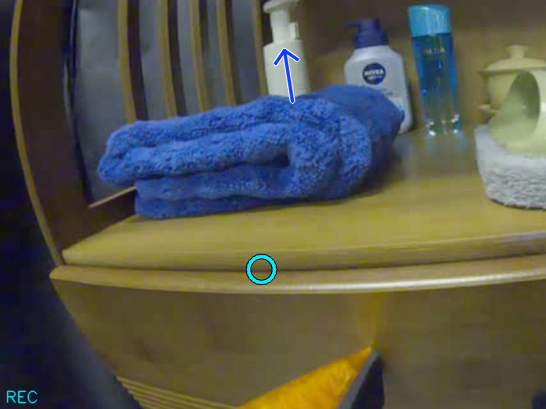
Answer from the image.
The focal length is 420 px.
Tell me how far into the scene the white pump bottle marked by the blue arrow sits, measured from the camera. It's about 41.1 cm away.
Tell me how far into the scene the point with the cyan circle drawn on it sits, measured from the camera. It's about 16.9 cm away.
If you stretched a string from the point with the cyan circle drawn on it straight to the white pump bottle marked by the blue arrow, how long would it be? Just about 31.8 cm.
